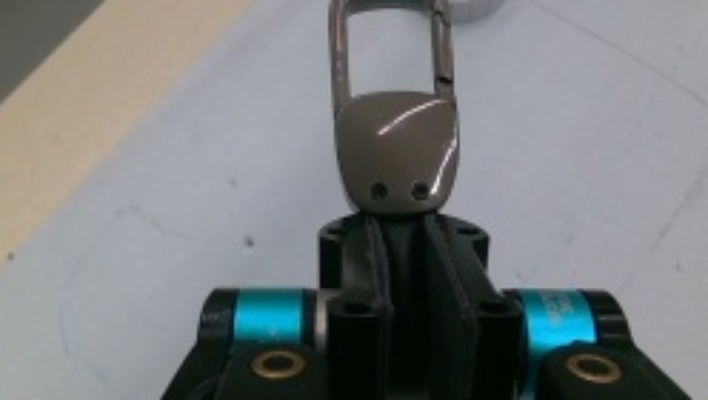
What is the depth value of point (569, 164) in inches? Round it. Tell me briefly.

12 in or so.

Say how far point (383, 52) is from point (232, 190). Give it in inches. Round it. Tell me briefly.

Estimated: 4 in.

Determine whether point (47, 392) is positioned at a distance of less than 25 in from the camera.

yes

Work out how far point (232, 190) is from the camera's viewpoint. Give it in inches. Round it. Tell me briefly.

Around 12 in.

Quick one: depth of point (383, 52) in inches? Round it. Tell me briefly.

About 13 in from the camera.

dist point (47, 392) to point (569, 164) in inches? Round it. Tell me briefly.

10 in or so.

Can you tell how far point (306, 195) is from the camera in inches? Round it. Tell me briefly.

12 in, roughly.

Find the distance between point (512, 204) and the camera. Give it in inches. Round it. Tell me briefly.

Maybe 12 in.

